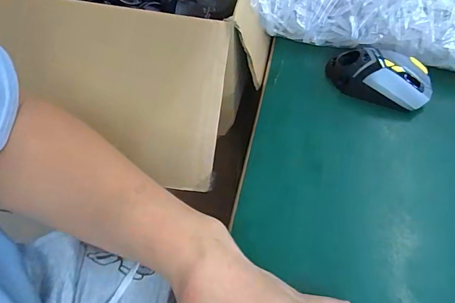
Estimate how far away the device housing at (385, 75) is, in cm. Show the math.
Endpoints: (326, 63), (432, 89)
Real size ≈ 12.6 cm
Apparent size = sqrt((432 - 326)^2 + (89 - 63)^2) = 109 px
Focal length ≈ 370 px
Depth = focal length * real size / apparent size = 370 * 12.6 / 109 = 42.8 cm
